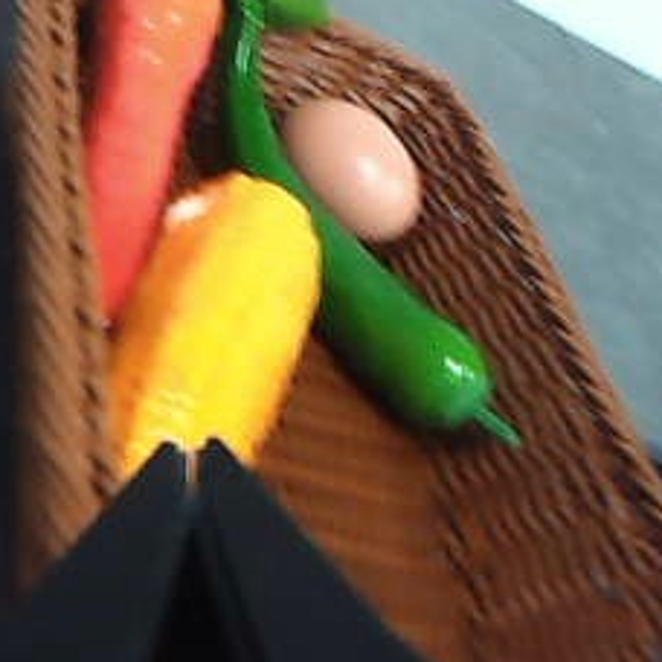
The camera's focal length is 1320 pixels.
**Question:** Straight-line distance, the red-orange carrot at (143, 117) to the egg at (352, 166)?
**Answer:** approximately 0.102 m

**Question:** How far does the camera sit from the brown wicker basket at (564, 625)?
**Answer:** approximately 0.354 m

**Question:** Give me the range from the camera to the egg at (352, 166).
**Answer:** approximately 0.459 m

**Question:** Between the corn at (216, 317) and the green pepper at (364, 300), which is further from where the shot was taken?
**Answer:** the green pepper

